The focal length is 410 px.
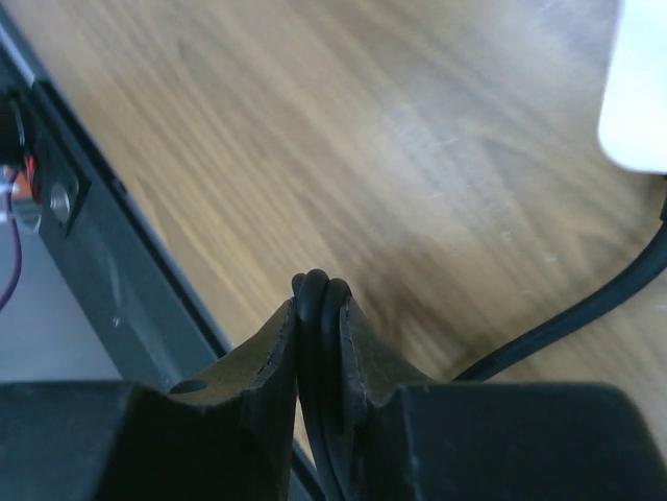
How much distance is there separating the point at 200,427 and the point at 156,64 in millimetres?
246

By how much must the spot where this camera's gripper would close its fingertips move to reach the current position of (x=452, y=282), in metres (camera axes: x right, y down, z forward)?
(0.051, -0.008, 0.013)

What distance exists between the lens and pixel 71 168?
0.310m

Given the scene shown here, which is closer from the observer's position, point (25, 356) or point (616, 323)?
point (616, 323)

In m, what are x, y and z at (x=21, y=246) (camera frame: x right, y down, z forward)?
(-0.328, -0.007, 0.424)

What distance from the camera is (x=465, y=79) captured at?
5.59 inches

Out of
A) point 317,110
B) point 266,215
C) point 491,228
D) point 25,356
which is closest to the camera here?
point 491,228

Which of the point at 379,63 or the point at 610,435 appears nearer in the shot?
the point at 610,435

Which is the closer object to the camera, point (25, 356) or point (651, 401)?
point (651, 401)

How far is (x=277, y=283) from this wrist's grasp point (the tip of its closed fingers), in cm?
7.4

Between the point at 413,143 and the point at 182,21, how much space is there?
0.148 m

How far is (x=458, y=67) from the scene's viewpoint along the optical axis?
14.2 cm

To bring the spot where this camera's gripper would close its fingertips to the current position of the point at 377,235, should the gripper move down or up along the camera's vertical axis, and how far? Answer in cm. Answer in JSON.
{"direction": "up", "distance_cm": 2.7}

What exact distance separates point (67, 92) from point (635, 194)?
0.356 meters

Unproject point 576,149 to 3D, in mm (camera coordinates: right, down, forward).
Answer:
(76, -32, 128)

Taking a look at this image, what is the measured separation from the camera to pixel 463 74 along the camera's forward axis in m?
0.142

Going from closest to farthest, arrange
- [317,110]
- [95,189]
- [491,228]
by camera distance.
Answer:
[491,228]
[317,110]
[95,189]

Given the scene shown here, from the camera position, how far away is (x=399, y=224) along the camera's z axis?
170 millimetres

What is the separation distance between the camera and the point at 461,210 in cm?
15.3

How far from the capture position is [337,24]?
0.541 feet

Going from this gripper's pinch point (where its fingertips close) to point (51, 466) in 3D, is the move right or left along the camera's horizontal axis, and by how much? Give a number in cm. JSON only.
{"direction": "left", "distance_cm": 1.6}

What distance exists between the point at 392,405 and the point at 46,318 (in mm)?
501

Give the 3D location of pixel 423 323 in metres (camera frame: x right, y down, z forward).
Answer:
(0.037, 0.029, 0.173)

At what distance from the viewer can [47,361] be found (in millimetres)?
434

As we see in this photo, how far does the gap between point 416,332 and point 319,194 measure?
7.5 cm

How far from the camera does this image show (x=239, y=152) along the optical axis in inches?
8.38

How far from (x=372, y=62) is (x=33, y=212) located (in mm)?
372
